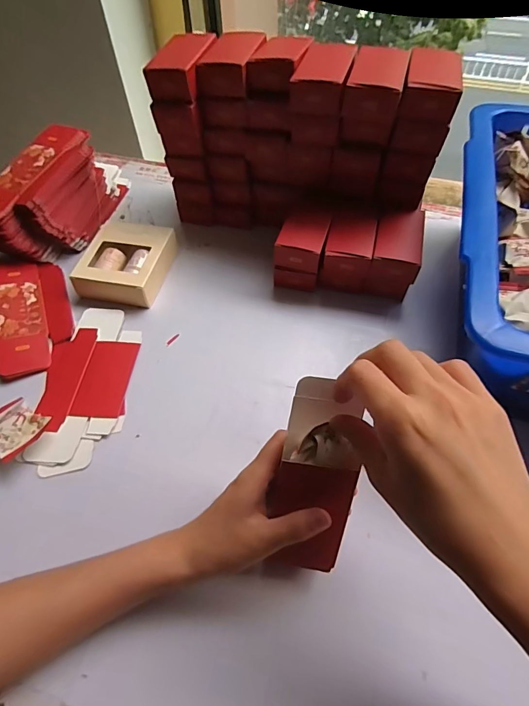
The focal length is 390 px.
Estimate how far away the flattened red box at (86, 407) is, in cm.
39.7
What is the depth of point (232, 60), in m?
0.407
